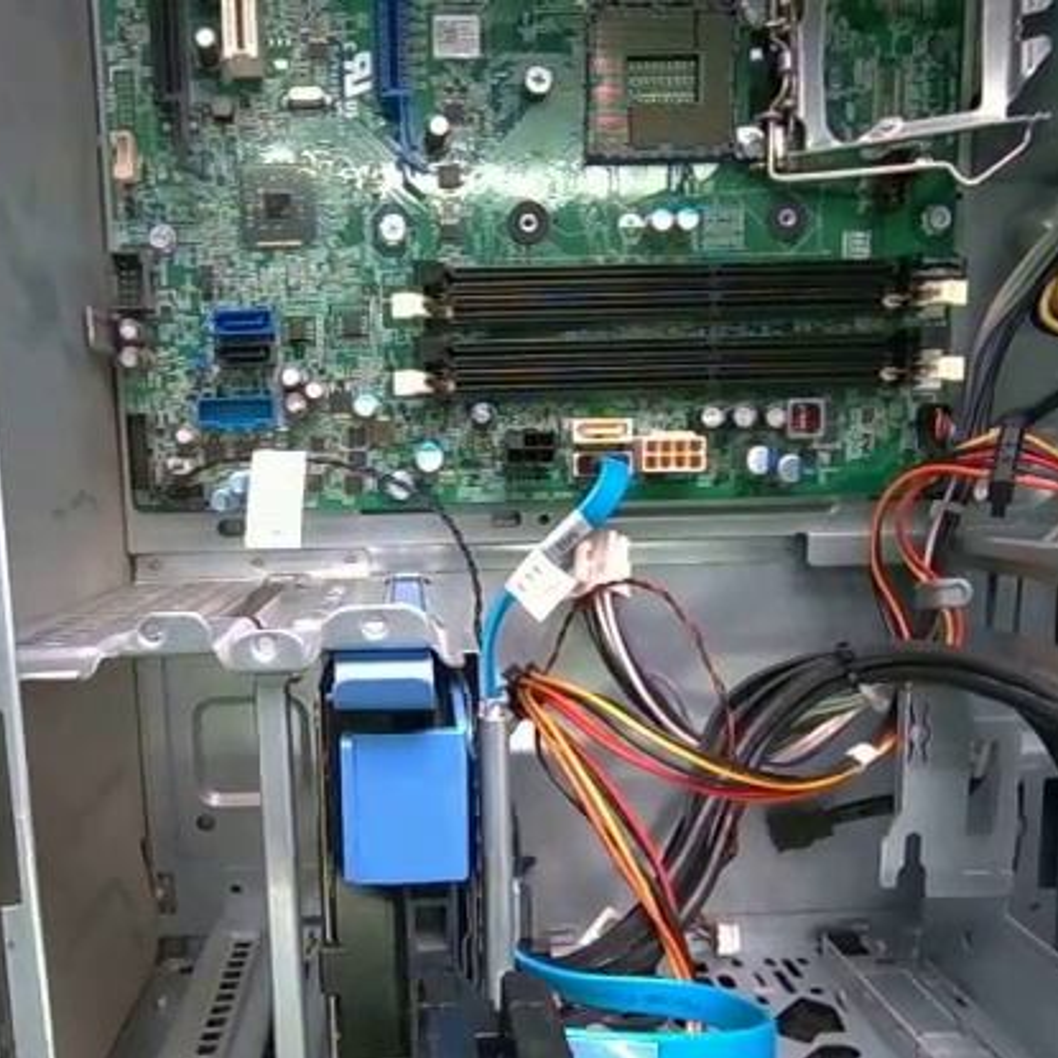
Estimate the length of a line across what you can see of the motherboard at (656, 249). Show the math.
True span: about 24.2 cm
Endpoints: (110, 256), (952, 246)
Apparent span = sqrt((952 - 110)^2 + (256 - 246)^2) = 842 px
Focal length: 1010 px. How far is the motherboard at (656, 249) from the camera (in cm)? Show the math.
Depth = focal length * true span / apparent span = 1010 * 24.2 / 842 = 29.0 cm
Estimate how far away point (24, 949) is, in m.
0.16
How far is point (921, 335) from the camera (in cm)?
27.9
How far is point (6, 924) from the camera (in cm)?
16.0
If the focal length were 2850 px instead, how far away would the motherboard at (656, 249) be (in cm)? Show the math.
Depth = focal length * true span / apparent span = 2850 * 24.2 / 842 = 81.9 cm
